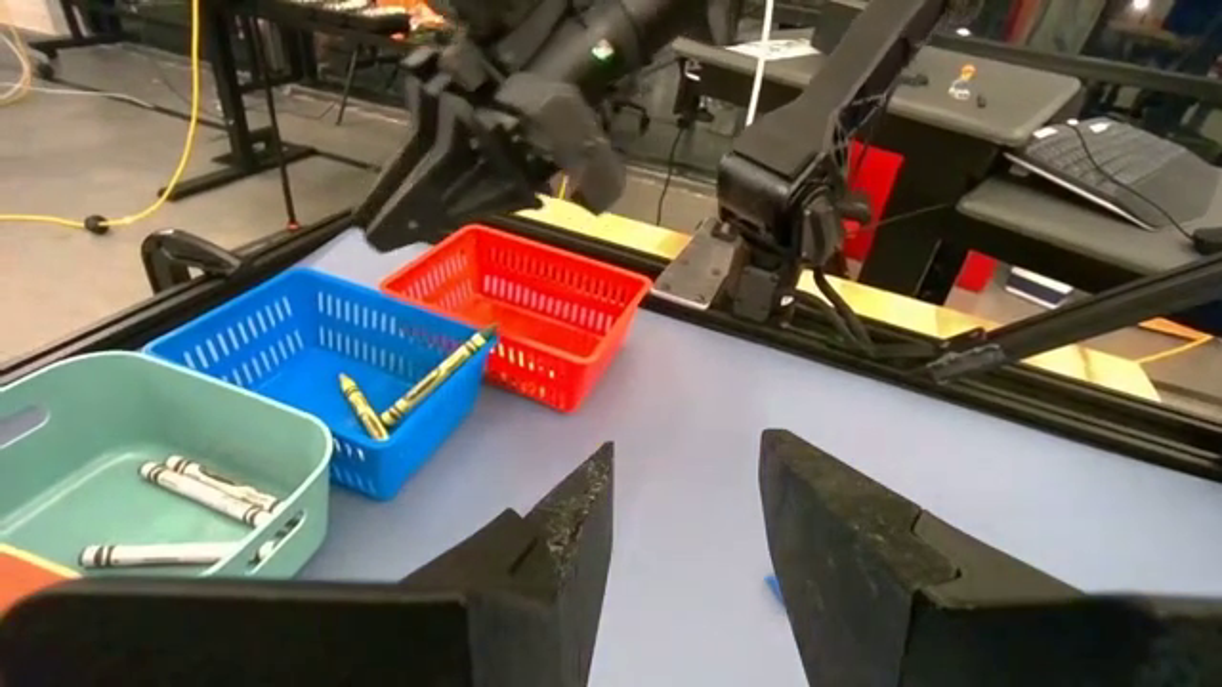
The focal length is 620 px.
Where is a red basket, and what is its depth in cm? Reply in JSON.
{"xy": [558, 298], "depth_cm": 47.8}
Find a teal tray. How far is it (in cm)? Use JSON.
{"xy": [111, 411], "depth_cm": 31.6}
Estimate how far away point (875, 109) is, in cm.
43.9
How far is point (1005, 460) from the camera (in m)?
0.413
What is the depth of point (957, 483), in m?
0.391
